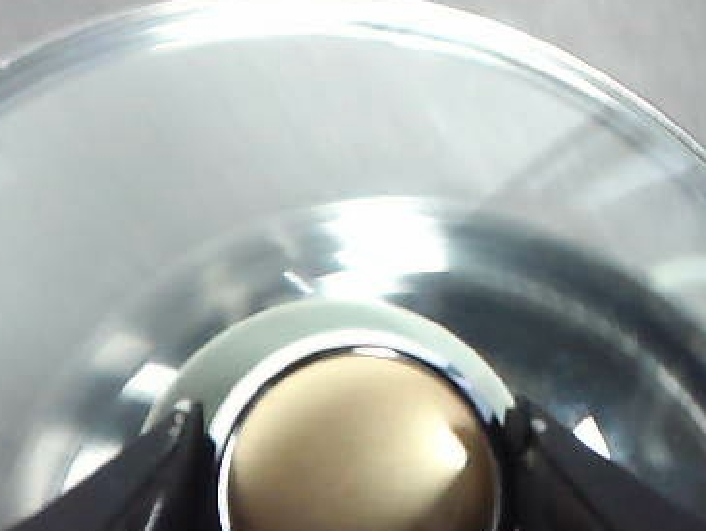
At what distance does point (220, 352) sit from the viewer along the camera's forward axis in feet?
0.449

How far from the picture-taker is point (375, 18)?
9.12 inches

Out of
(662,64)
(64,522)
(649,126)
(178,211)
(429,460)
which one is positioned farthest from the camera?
(662,64)

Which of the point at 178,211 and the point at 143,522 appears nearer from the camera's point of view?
the point at 143,522

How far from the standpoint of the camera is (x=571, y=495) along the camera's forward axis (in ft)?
0.321

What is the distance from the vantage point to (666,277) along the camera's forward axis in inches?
7.31

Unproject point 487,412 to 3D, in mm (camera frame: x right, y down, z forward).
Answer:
(18, 20, 119)

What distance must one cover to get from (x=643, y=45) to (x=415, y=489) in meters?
0.423

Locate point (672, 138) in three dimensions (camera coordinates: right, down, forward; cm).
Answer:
(7.3, -2.9, 20.0)

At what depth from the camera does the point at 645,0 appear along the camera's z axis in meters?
0.490

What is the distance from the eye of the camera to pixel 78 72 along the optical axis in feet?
0.738

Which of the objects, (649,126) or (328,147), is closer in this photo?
(649,126)

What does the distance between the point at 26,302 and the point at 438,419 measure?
0.342m

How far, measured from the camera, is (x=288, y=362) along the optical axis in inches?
4.69

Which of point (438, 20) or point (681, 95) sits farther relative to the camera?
point (681, 95)

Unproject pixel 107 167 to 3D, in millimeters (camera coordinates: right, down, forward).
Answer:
(-123, -49, 437)

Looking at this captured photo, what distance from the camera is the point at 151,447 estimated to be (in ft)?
0.368

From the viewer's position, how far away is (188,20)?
0.217 m

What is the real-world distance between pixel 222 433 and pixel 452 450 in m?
0.030

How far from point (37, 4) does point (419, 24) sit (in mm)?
354

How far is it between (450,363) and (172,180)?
1.116 feet

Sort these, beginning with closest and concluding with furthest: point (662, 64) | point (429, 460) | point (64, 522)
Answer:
1. point (64, 522)
2. point (429, 460)
3. point (662, 64)

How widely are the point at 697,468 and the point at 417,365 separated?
89mm
